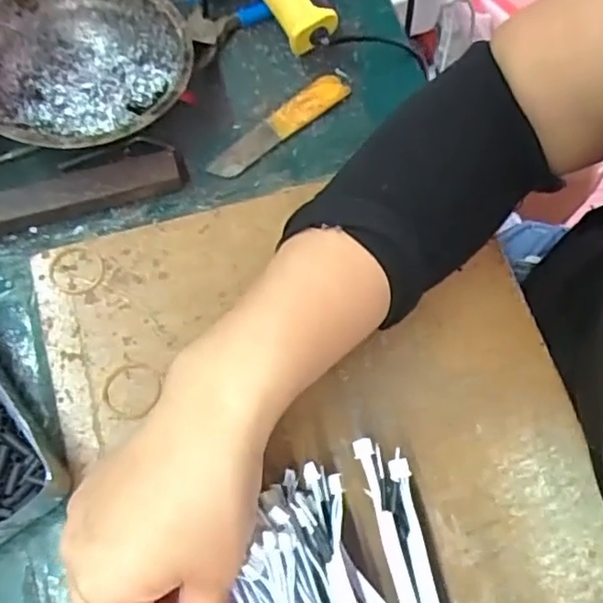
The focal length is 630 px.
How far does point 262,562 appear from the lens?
27.1 centimetres

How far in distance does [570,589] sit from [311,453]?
0.14 meters

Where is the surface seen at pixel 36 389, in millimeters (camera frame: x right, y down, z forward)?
(-140, 47, 331)

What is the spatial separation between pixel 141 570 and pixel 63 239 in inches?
8.09

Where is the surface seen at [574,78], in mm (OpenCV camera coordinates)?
(117, -96, 275)

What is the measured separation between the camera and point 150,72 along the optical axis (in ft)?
1.29

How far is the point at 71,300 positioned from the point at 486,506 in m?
0.24

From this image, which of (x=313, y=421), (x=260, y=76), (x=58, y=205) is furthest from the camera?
(x=260, y=76)

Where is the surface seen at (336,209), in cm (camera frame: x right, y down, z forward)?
(1.5, -4.0, 27.9)

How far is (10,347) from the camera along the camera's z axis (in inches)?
13.41

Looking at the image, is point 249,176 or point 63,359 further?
point 249,176

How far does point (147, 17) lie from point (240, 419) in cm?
27.3

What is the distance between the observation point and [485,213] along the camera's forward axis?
0.32 meters

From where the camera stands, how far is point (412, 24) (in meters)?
0.54

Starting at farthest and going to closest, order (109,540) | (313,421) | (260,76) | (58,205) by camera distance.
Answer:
(260,76) > (58,205) > (313,421) > (109,540)

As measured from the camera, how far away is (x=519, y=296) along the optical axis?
14.01 inches

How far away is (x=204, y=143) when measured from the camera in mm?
390

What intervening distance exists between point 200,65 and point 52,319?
0.609 ft

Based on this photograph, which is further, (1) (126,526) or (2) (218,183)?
(2) (218,183)

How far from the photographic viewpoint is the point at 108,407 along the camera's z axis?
12.79 inches

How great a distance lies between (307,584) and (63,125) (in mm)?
282

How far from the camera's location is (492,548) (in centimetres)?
30.6

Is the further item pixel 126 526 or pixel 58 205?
pixel 58 205
